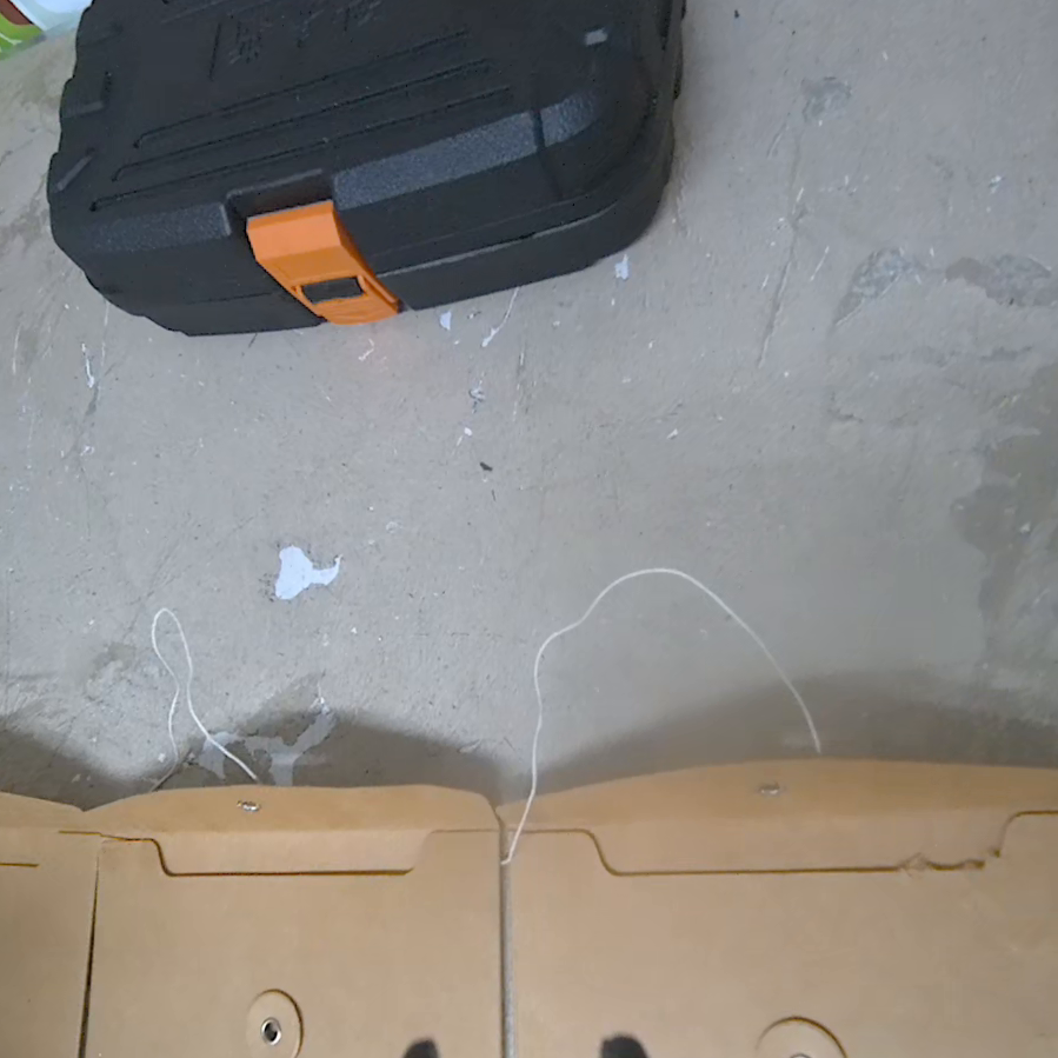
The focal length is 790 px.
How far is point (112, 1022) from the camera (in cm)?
30.4
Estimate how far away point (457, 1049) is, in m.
0.25
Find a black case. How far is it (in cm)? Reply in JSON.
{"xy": [437, 79], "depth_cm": 25.7}
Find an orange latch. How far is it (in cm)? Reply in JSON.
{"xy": [303, 245], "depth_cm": 28.4}
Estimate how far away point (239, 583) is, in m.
0.33
